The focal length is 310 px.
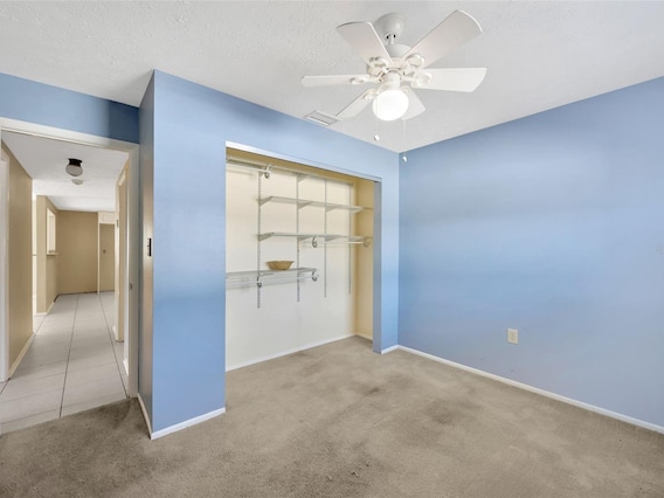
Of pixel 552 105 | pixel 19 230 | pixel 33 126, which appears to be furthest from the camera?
pixel 19 230

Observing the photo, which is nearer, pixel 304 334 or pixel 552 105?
pixel 552 105

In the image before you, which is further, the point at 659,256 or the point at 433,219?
the point at 433,219

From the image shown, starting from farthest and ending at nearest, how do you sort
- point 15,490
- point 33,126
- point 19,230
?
point 19,230, point 33,126, point 15,490

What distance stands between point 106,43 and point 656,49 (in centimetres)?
315

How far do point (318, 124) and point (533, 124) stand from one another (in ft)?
6.18

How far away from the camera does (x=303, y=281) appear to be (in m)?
3.78

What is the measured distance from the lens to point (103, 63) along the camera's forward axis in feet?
6.22

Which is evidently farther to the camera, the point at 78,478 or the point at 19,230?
the point at 19,230

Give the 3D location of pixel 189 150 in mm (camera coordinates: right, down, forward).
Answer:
(-990, -687, 2135)

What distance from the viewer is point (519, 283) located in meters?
2.83

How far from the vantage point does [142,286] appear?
2.42 metres

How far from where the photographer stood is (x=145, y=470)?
1731 mm

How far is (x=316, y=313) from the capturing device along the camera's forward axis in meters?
3.89

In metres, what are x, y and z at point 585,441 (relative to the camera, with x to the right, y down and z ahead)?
(1.65, 1.25, 2.06)

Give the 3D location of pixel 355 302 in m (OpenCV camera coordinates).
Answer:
(0.33, 0.75, 4.38)

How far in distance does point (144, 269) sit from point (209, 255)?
54 centimetres

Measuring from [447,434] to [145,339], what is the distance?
2.23m

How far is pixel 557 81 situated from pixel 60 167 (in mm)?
5184

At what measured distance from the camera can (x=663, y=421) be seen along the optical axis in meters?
2.15

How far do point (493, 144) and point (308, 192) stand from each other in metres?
2.03

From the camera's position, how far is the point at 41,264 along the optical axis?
17.5ft

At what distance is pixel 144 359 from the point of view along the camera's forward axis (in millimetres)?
2317
